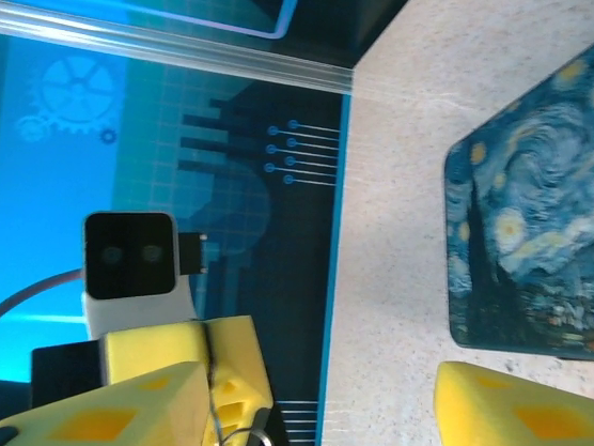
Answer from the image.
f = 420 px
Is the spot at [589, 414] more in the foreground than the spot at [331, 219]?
Yep
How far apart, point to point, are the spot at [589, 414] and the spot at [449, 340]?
I'd say 340 millimeters.
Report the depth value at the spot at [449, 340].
Maybe 380 millimeters.
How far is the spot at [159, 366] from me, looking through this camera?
124 millimeters or so.
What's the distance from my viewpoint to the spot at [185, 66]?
Approximately 794 millimeters.
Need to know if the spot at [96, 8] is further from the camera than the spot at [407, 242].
Yep
